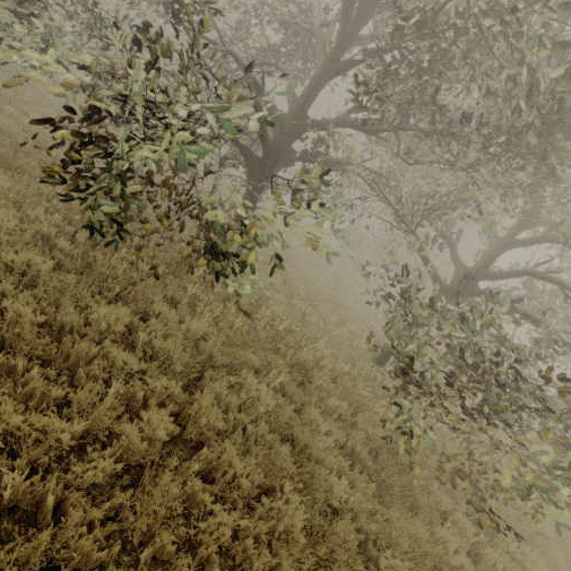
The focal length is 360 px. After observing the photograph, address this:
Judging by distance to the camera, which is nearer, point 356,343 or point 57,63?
point 57,63

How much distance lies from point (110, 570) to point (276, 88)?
4641 mm

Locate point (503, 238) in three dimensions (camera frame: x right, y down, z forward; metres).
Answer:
(5.31, -1.17, 9.29)

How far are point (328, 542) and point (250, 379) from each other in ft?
8.02

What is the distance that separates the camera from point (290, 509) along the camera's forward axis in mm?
4233

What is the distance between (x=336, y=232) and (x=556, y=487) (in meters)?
4.88

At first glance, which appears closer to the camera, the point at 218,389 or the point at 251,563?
the point at 251,563

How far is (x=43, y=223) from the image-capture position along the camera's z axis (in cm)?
610

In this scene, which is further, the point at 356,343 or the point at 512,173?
the point at 356,343

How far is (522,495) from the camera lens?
5.30 meters

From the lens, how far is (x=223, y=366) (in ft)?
20.1

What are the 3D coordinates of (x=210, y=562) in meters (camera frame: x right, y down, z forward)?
(-0.75, 2.73, 3.58)

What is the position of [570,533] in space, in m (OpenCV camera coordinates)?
(6.46, 5.65, 8.93)

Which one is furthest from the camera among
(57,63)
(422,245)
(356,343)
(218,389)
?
(356,343)

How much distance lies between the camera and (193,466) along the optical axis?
4.04m

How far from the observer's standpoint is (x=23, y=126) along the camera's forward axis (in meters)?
9.20

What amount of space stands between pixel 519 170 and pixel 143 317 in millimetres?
7155

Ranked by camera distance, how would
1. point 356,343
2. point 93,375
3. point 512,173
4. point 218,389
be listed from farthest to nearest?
point 356,343, point 512,173, point 218,389, point 93,375

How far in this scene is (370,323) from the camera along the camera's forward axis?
15303mm

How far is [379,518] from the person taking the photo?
559 centimetres

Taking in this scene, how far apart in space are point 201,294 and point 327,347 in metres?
3.43

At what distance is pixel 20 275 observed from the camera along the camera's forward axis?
4702 millimetres

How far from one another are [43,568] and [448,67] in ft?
27.6
